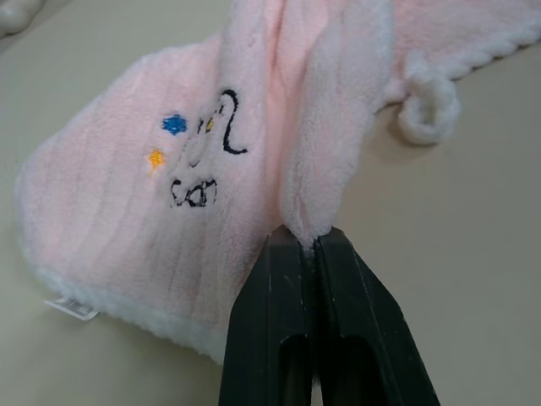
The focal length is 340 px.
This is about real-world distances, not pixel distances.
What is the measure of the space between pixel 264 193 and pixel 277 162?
12 mm

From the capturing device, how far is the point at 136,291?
12.1cm

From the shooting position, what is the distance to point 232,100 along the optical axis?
0.121 metres

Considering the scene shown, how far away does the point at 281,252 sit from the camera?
7.4 cm

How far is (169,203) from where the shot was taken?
0.446 feet

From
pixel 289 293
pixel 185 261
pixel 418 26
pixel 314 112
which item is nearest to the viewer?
pixel 289 293

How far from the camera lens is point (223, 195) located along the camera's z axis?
0.348 ft

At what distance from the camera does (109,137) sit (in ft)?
0.495

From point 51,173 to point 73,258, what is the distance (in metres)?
0.040

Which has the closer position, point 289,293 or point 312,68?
point 289,293

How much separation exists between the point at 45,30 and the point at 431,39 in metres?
0.380

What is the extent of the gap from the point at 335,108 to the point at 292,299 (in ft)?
0.191

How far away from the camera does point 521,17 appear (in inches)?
5.25

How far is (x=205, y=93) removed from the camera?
0.481 ft

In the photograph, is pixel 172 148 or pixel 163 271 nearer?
pixel 163 271

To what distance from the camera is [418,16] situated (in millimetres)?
142

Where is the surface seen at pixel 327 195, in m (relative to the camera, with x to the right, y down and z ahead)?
(0.014, -0.002, 0.083)

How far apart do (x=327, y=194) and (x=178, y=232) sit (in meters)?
0.065

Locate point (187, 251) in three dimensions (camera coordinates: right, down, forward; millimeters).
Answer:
(-29, 17, 117)

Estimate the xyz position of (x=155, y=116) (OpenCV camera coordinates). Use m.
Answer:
(-0.053, -0.041, 0.154)

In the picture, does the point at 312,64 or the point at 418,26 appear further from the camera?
the point at 418,26

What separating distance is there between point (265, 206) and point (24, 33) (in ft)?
1.332

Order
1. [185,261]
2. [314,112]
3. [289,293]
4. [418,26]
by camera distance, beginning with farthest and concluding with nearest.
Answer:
[418,26]
[185,261]
[314,112]
[289,293]
